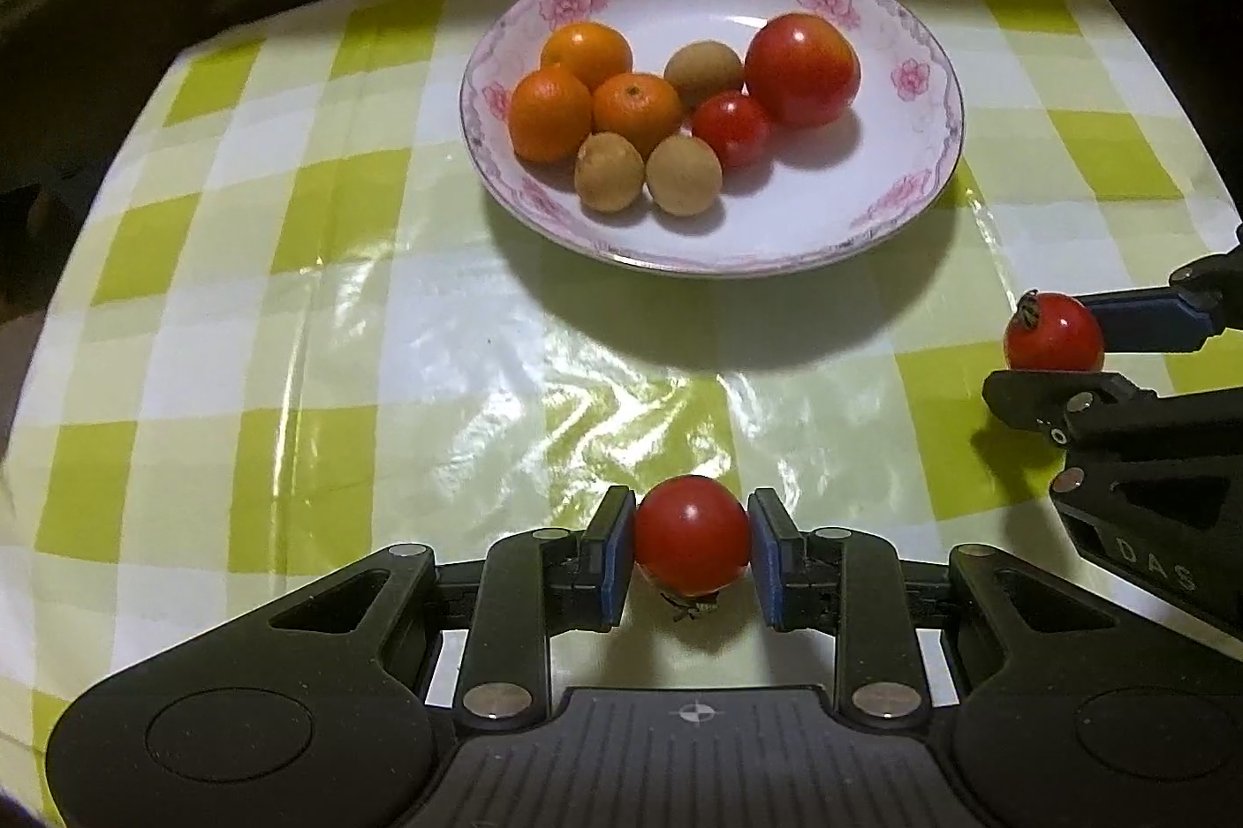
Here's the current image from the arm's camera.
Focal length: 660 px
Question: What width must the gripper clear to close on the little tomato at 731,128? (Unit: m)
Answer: 0.027 m

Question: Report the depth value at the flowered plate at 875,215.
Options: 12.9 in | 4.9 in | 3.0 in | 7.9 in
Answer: 7.9 in

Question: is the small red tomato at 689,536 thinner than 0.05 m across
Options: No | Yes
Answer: Yes

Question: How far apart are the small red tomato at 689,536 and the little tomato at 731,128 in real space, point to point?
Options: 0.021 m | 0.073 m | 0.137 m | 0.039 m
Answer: 0.137 m

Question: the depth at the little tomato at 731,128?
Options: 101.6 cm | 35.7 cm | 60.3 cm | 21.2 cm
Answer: 21.2 cm

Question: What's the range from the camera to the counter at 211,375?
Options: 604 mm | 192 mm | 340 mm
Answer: 192 mm

